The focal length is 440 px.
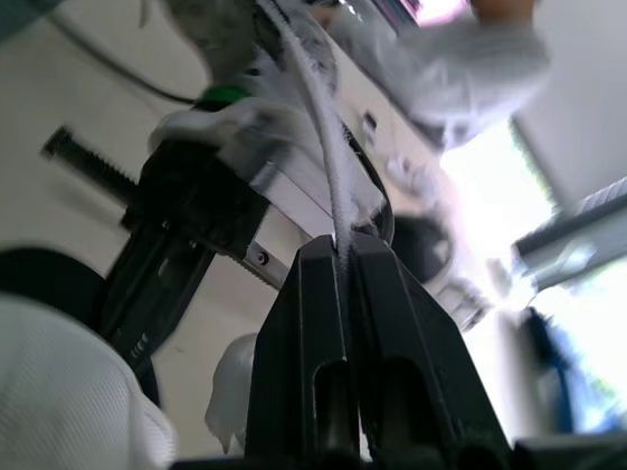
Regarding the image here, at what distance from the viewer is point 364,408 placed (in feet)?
0.22

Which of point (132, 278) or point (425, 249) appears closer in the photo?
point (132, 278)

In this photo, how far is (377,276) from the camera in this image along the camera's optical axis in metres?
0.07

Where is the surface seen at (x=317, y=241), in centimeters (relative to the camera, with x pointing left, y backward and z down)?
(-0.1, -8.9, 0.1)

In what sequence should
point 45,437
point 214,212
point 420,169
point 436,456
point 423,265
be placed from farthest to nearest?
1. point 420,169
2. point 423,265
3. point 214,212
4. point 45,437
5. point 436,456

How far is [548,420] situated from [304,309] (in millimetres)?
574

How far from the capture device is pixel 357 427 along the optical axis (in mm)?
63

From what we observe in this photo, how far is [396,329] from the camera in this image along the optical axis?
2.59 inches

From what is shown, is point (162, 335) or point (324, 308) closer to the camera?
point (324, 308)

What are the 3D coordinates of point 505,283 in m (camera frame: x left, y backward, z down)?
(-0.311, -0.705, 0.078)

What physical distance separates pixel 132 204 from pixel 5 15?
19.4 cm

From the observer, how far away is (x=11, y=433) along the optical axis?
105 mm

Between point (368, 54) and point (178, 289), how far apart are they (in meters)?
0.81

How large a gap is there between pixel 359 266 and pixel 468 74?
2.998 feet

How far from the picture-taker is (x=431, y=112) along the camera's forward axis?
91.6cm

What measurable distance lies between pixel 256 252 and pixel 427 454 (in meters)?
0.12

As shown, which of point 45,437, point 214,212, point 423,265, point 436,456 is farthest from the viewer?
point 423,265

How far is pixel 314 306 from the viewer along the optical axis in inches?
2.74

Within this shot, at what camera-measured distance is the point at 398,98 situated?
89.9cm

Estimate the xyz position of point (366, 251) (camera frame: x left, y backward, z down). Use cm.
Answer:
(-1.0, -8.1, 0.3)

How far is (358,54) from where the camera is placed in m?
0.87

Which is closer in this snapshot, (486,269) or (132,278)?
(132,278)

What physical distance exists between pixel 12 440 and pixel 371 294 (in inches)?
3.89
